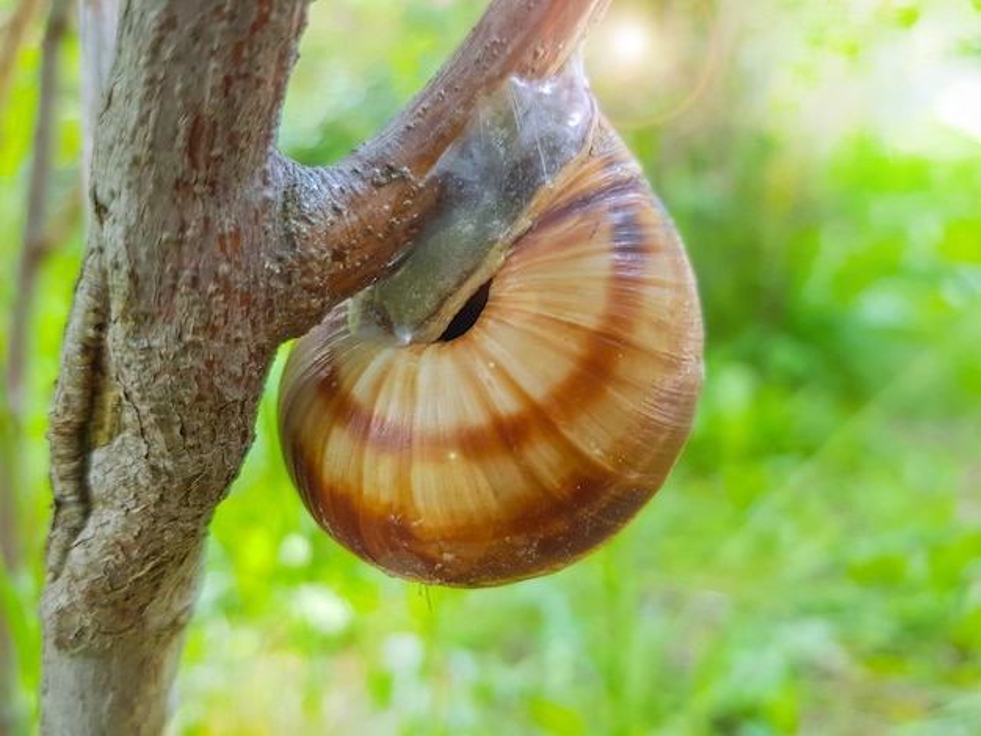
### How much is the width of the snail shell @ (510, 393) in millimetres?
~33 millimeters.

